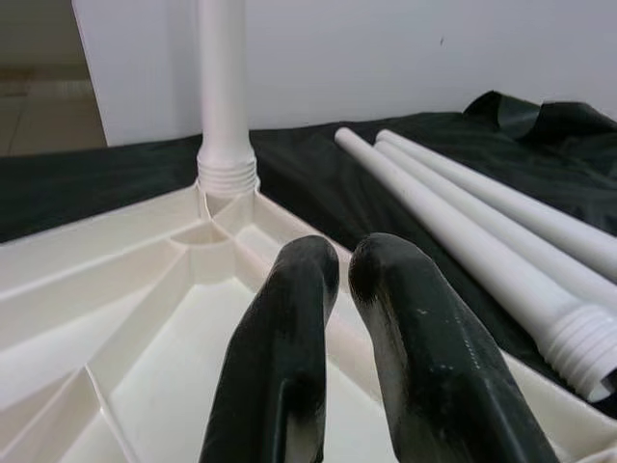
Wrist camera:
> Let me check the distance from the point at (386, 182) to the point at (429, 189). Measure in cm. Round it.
5
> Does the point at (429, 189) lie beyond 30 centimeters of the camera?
Yes
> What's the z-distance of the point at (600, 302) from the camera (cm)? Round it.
28
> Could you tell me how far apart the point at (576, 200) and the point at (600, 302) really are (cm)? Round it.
25
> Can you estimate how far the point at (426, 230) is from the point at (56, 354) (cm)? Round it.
33
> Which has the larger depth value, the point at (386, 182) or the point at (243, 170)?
point at (386, 182)
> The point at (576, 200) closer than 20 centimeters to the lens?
No
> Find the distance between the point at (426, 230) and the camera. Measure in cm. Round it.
40
